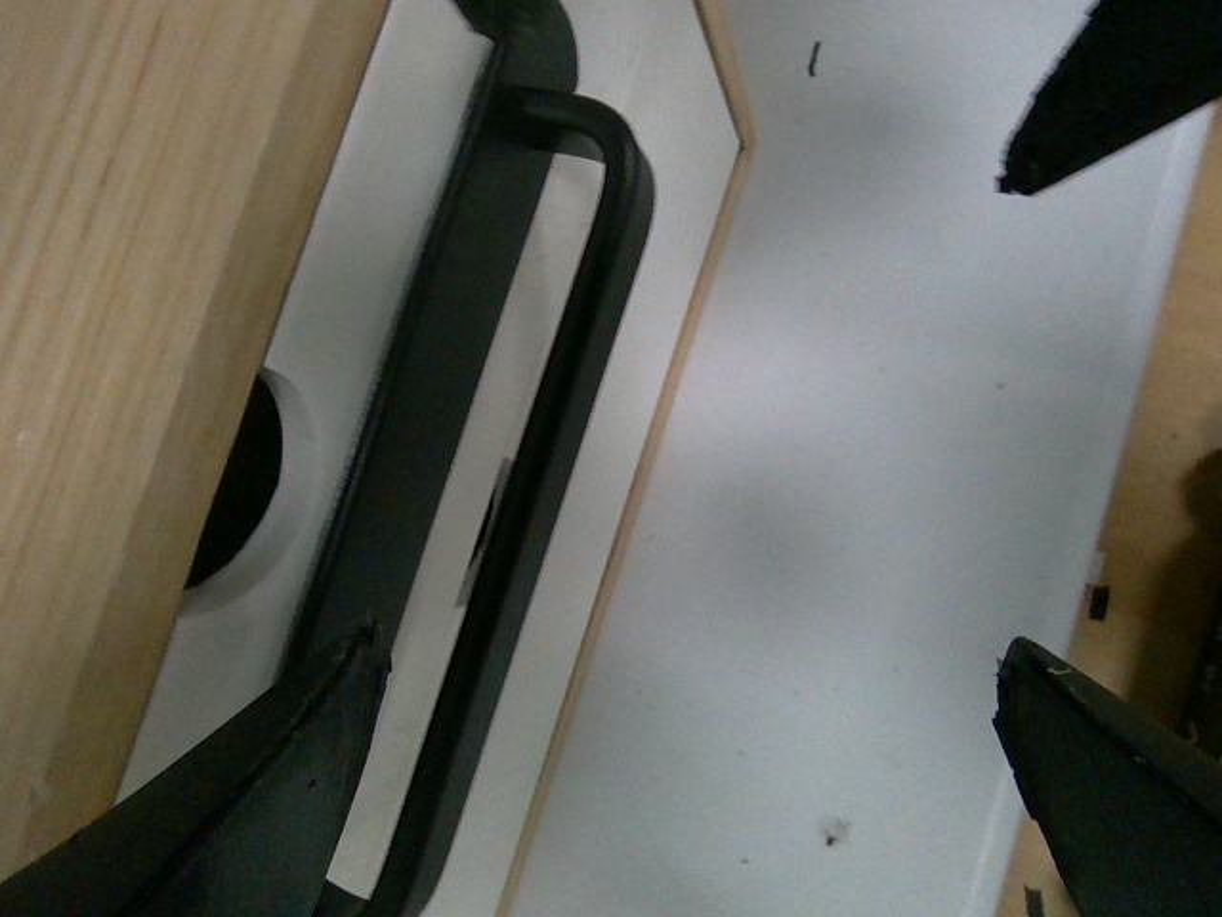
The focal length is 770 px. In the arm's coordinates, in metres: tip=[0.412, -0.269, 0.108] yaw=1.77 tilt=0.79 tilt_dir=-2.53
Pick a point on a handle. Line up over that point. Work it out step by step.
Handle: at (575, 383)
Where the gripper would land: (817, 622)
Error right in the picture ≈ -0.025 m
Error up in the picture ≈ 0.043 m
Picture right, in the arm's axes = (cos(yaw), sin(yaw)) = (cos(1.77), sin(1.77)) = (-0.198, 0.980)
Picture up, in the arm's axes = (-sin(yaw), cos(yaw)) = (-0.980, -0.198)
Move = error right × picture right + error up × picture up = -0.025 × (-0.198, 0.980) + 0.043 × (-0.980, -0.198) = (-0.037, -0.033) m
Goal = tip + move = (0.412, -0.269) + (-0.037, -0.033) = (0.375, -0.302) m
Distance to move = √((-0.037)² + (-0.033)²) = 0.050 m
Already lined up (within 0.02 m)? 0.050 ≥ 0.02, so no
